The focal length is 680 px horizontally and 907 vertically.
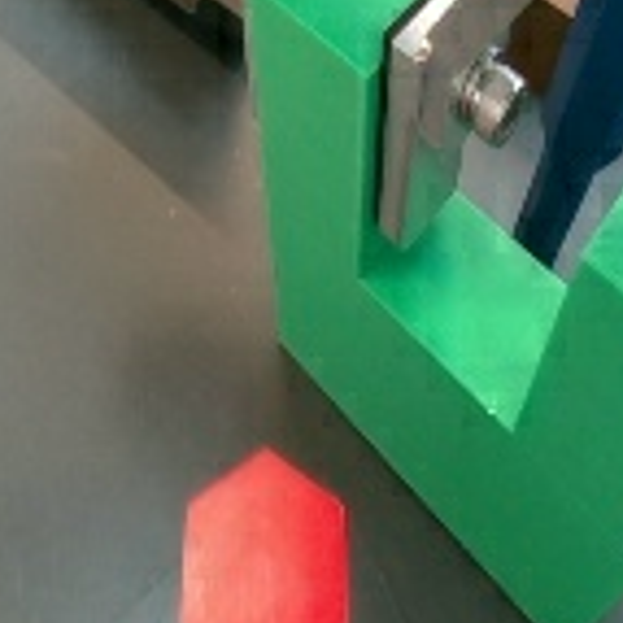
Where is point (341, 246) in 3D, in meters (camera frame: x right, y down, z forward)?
(0.007, -0.011, 0.149)

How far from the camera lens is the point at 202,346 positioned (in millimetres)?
205

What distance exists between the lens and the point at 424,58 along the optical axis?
0.357 ft

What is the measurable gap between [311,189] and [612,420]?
0.069 meters

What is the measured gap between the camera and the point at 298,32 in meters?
0.120

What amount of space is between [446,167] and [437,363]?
3.1 cm

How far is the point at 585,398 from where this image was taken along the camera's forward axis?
11.3cm

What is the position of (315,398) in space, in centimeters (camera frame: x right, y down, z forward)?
(0.1, 1.9, 20.0)

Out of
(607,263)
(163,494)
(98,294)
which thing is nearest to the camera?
(607,263)

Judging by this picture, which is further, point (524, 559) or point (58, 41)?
point (58, 41)

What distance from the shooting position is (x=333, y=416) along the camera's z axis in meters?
0.197

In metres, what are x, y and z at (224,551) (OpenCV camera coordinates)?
(-0.011, 0.022, 0.083)

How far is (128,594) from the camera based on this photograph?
0.583 ft

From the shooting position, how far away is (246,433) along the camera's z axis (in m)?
0.195

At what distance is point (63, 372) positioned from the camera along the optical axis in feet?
0.659

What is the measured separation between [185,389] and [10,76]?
117 mm

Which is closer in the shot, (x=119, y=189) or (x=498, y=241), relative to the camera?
(x=498, y=241)

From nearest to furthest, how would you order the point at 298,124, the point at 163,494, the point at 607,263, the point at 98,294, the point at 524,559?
the point at 607,263 → the point at 298,124 → the point at 524,559 → the point at 163,494 → the point at 98,294

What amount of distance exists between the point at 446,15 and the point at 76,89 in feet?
0.559

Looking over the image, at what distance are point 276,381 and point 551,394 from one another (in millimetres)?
97

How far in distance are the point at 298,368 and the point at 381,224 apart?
0.230 feet

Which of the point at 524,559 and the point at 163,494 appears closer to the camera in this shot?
the point at 524,559

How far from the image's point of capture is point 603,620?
0.178m
